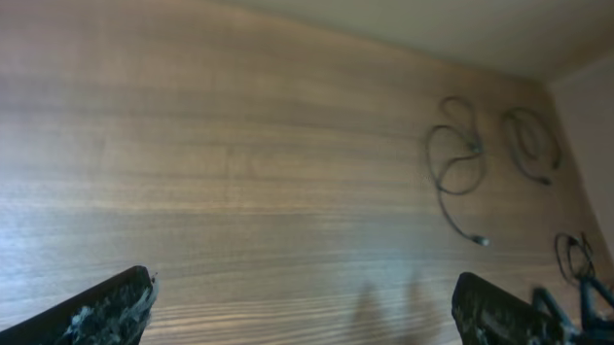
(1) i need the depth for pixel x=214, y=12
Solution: Approximately 54.9 cm.
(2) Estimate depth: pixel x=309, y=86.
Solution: Approximately 58.0 cm.
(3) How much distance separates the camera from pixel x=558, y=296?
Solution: Approximately 67.0 cm.
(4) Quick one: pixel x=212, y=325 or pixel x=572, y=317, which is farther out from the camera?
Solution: Pixel x=572, y=317.
